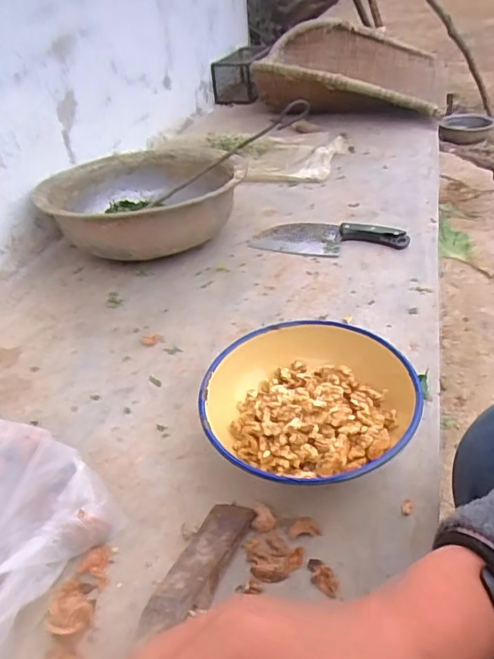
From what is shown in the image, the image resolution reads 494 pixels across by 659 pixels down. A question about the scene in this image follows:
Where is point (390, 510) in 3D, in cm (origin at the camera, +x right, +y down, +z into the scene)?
(12.6, 15.8, 45.4)

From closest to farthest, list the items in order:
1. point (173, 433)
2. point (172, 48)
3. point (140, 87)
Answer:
point (173, 433), point (140, 87), point (172, 48)

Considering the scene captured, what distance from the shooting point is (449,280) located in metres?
1.200

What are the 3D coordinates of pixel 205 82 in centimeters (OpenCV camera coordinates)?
(-11.3, -67.1, 140.9)

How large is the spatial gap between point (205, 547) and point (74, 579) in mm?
110

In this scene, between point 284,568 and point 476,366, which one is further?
point 476,366

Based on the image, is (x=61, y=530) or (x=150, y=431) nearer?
(x=61, y=530)

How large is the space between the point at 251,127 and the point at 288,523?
3.942 feet

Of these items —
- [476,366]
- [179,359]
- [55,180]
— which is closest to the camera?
[179,359]

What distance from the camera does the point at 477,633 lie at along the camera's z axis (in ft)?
0.720

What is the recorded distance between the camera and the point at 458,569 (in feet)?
0.770

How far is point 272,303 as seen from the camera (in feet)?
2.332

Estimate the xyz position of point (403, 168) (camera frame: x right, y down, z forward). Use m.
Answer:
(0.314, -0.322, 1.040)

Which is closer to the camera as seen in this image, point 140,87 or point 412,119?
point 140,87

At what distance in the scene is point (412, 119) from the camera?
1229 mm

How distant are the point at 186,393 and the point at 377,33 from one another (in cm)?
144.1

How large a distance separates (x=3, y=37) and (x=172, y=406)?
0.597 meters

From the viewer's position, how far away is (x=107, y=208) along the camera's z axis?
93.6 centimetres

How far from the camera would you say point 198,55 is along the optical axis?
1.326 meters

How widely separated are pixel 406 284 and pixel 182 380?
13.60 inches

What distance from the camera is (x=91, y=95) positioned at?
0.951 metres

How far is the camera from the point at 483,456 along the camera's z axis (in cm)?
35.8

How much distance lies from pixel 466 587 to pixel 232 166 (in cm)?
76.1
